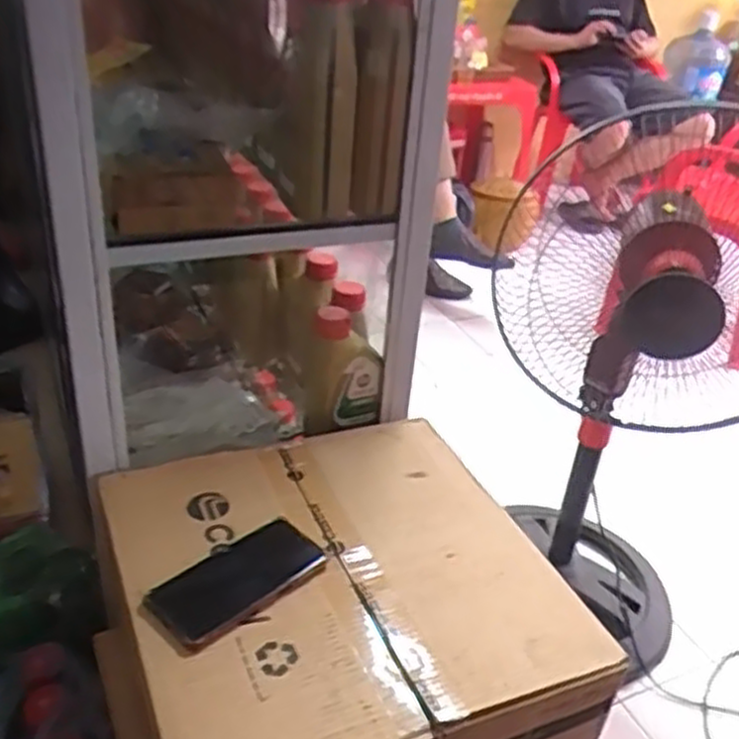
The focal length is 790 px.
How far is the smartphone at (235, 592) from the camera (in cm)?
73.4
